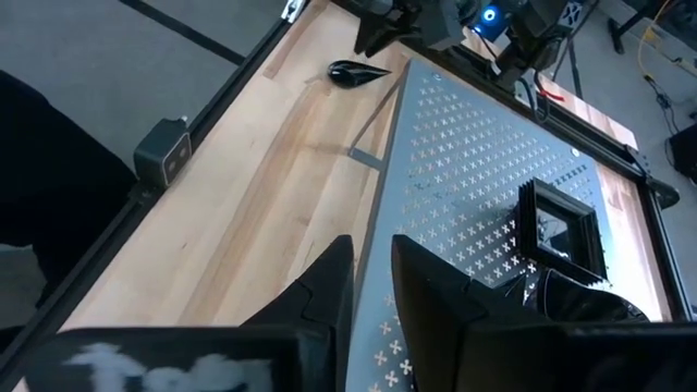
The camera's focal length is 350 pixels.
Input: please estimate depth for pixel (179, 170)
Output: 337 mm
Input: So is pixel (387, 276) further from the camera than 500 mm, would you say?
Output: no
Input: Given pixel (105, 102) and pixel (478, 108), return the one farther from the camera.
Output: pixel (105, 102)
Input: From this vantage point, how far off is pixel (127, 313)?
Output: 278 mm
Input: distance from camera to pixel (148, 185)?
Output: 323 mm
